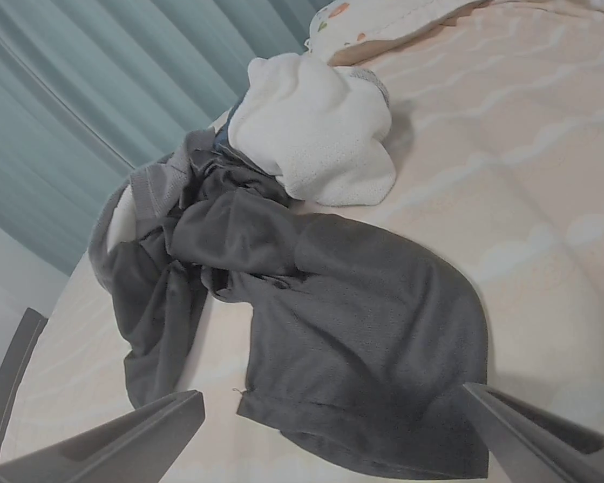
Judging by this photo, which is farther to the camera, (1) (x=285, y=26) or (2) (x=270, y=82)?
(1) (x=285, y=26)

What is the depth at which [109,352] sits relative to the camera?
366 millimetres

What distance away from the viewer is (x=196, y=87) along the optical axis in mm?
1306

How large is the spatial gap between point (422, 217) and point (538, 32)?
12.24 inches

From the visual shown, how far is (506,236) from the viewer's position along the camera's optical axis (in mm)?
132

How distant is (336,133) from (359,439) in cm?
19.2

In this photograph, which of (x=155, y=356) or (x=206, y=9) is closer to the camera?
(x=155, y=356)

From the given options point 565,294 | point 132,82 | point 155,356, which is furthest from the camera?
point 132,82

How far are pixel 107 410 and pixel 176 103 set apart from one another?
150.1 cm

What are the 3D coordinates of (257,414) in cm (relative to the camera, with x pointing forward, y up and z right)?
(14.8, -10.1, -2.7)

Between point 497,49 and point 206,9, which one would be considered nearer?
point 497,49

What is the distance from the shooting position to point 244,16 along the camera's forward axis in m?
1.08

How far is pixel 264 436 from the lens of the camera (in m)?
0.15

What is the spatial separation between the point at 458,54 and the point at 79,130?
1.96 m

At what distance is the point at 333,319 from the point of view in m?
0.15

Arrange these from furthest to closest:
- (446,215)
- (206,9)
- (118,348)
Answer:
(206,9)
(118,348)
(446,215)

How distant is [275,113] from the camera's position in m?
0.23

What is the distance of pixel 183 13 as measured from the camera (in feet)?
3.43

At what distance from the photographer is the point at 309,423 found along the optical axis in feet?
0.39

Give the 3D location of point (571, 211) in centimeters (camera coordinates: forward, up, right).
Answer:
(11.3, 1.8, 14.7)

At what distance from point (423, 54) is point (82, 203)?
2314mm

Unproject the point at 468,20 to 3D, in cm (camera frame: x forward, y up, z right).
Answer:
(33.5, 36.2, 26.1)

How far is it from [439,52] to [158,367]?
0.50 meters
